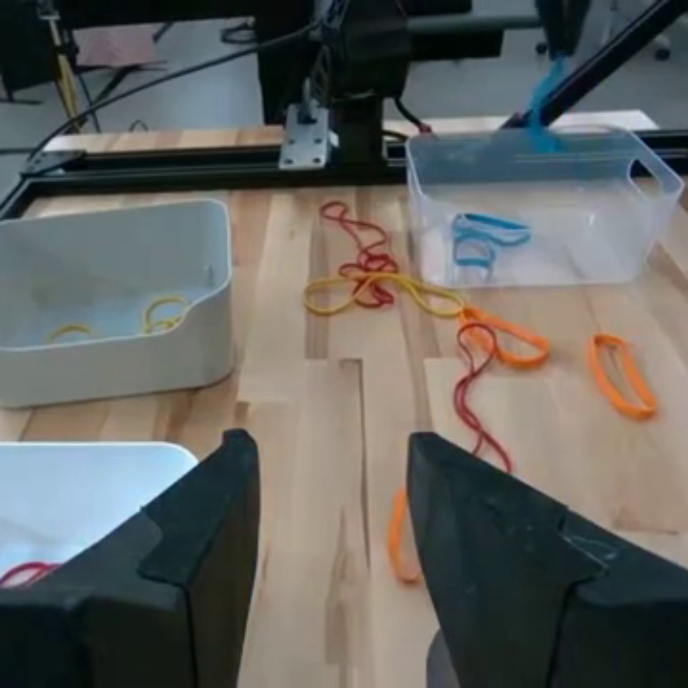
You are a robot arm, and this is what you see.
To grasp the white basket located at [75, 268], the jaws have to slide left.
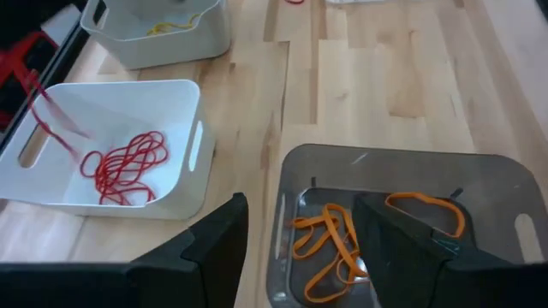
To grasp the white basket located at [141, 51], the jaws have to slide left.
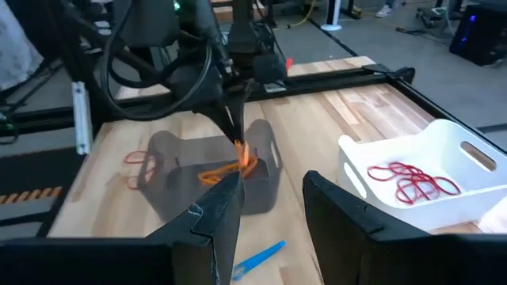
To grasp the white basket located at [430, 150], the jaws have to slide right.
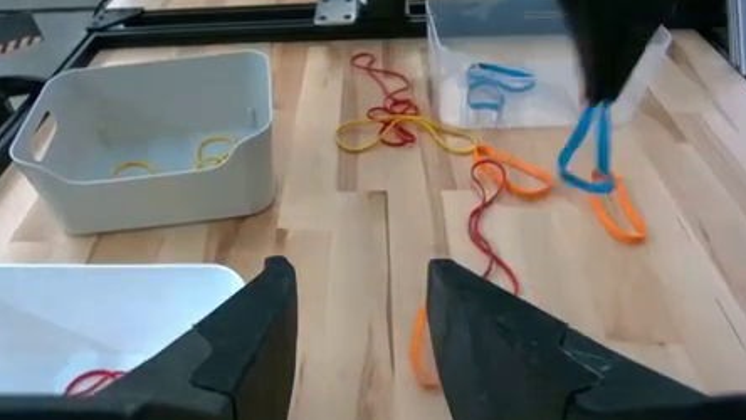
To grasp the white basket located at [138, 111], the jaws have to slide left.
